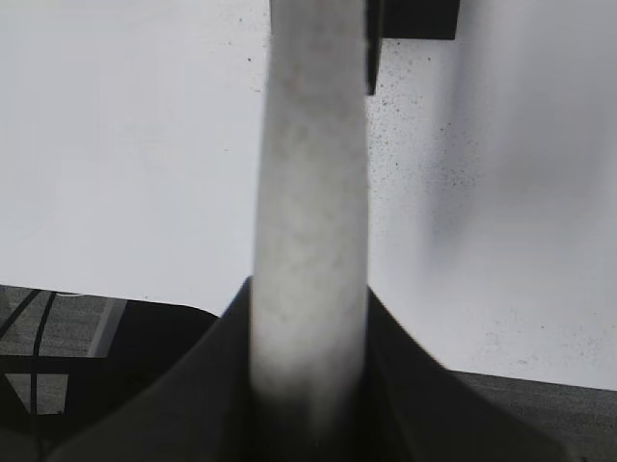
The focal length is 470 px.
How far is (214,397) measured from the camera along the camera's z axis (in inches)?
2.72

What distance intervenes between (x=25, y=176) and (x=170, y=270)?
0.312ft

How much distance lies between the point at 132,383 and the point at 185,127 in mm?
405

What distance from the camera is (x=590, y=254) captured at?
237mm

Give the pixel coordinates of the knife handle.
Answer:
(311, 192)

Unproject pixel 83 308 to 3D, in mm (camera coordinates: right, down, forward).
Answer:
(-566, 239, 1189)

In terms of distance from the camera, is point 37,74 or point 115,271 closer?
point 37,74

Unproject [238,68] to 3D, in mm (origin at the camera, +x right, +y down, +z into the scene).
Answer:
(-33, -67, 221)

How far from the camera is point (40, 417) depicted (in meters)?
0.493

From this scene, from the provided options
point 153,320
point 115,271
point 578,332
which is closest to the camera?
point 578,332

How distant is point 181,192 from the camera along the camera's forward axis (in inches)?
10.10

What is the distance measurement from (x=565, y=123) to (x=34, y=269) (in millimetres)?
307

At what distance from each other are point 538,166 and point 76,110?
22.8 cm

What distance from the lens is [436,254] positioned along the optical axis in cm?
25.0

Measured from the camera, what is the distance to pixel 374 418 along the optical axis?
7.2 cm

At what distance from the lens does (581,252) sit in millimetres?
237

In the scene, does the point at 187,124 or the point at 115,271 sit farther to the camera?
the point at 115,271

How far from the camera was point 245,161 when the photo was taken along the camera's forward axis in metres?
0.242
